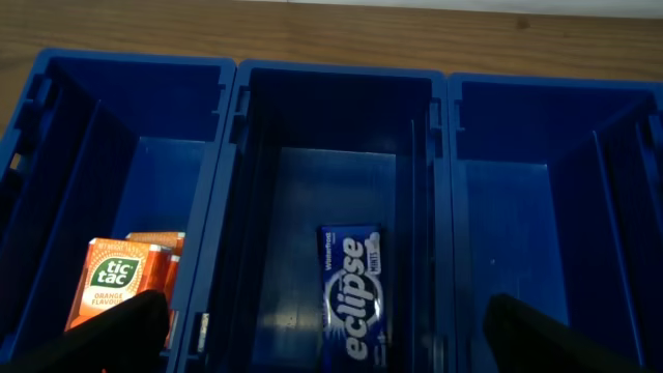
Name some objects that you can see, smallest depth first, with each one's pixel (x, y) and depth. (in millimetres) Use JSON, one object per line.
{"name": "orange tic tac box", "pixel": [114, 271], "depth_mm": 163}
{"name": "blue eclipse mints pack", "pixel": [354, 322], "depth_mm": 174}
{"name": "blue plastic bin", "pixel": [94, 144], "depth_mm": 193}
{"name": "blue plastic bin", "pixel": [557, 206], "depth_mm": 210}
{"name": "blue plastic bin", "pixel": [305, 147], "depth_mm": 228}

